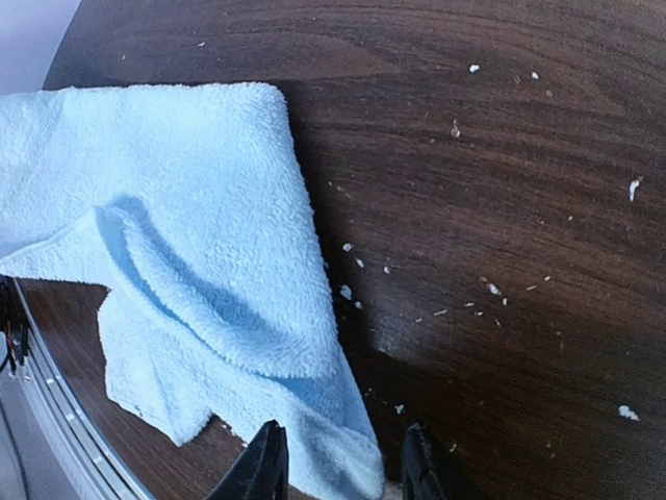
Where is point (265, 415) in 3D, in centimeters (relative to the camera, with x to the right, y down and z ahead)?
(-2.5, 5.8, 11.2)

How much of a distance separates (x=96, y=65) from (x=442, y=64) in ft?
1.138

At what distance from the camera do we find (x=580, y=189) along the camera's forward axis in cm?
8.8

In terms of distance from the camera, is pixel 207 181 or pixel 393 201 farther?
pixel 207 181

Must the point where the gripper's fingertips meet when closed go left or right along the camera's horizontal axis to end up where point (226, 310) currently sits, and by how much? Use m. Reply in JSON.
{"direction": "left", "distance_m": 0.043}

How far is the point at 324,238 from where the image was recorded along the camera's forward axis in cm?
12.7

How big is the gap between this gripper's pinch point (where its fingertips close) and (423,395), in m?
0.030

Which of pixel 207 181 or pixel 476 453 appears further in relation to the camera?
pixel 207 181

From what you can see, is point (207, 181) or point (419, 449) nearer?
point (419, 449)

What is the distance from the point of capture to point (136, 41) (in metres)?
0.226

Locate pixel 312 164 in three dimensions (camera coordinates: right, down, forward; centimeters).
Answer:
(-1.0, -3.2, 13.2)

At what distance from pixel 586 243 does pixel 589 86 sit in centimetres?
5.2

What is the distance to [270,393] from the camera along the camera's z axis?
0.110 metres

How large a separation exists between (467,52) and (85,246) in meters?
0.224

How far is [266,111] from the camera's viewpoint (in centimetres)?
12.7

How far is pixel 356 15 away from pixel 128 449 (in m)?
0.286

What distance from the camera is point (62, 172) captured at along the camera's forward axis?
0.217m

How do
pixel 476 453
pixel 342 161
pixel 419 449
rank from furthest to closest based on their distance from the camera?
pixel 342 161, pixel 476 453, pixel 419 449

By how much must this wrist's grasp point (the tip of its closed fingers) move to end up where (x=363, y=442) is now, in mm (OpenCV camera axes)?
(6, 7, 9)

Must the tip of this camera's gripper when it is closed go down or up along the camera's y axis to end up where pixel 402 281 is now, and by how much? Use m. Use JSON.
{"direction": "up", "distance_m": 0.044}

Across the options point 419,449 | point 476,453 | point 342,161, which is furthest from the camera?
point 342,161

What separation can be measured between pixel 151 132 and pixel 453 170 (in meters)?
0.158

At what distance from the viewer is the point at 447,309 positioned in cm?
10.5

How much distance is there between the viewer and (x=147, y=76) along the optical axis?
20.5 cm

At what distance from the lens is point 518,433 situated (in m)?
0.090

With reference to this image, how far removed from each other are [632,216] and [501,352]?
0.059 meters

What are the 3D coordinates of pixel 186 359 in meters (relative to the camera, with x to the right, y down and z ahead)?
(-0.066, 0.049, 0.140)
